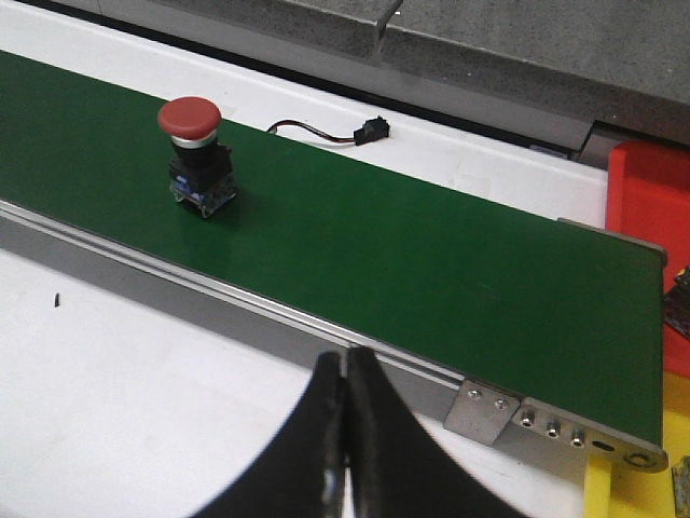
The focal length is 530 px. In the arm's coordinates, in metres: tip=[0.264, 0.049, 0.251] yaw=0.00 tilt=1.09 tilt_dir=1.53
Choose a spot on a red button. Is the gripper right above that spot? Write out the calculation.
Red button: pixel (185, 118)
Where the gripper would land: below the picture
Offset right in the picture ≈ -0.091 m
Offset up in the picture ≈ 0.216 m
Picture right, in the arm's axes = (cos(yaw), sin(yaw)) = (cos(0.00), sin(0.00)) = (1.000, 0.000)
Picture up, in the arm's axes = (-sin(yaw), cos(yaw)) = (0.000, 1.000)
Move = offset right × picture right + offset up × picture up = -0.091 × (1.000, 0.000) + 0.216 × (0.000, 1.000) = (-0.091, 0.216) m
Goal = tip + move = (0.264, 0.049) + (-0.091, 0.216) = (0.173, 0.265) m
Length of the move = √((-0.091)² + 0.216²) = 0.234 m
Lined up (within 0.02 m)? 0.234 ≥ 0.02, so no
